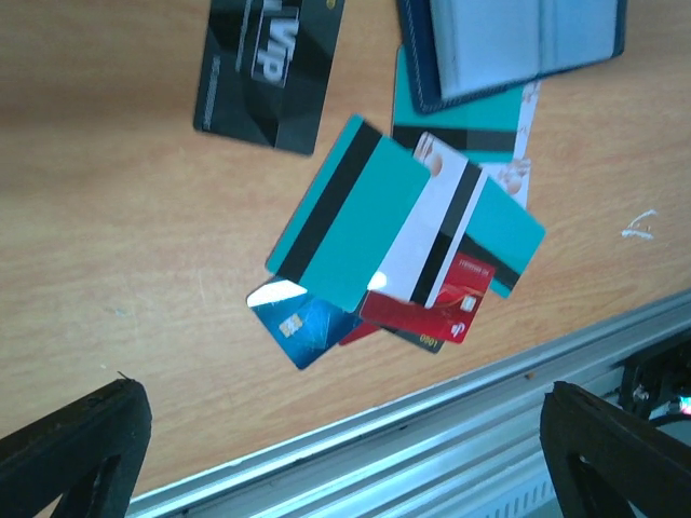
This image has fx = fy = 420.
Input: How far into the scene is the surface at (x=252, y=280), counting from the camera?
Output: Roughly 0.199 meters
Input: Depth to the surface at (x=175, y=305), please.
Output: Roughly 0.186 meters
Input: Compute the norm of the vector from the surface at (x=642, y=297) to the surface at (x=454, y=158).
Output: Roughly 0.256 meters
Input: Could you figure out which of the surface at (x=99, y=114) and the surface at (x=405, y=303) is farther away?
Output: The surface at (x=405, y=303)
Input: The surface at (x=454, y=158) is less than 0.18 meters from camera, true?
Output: No
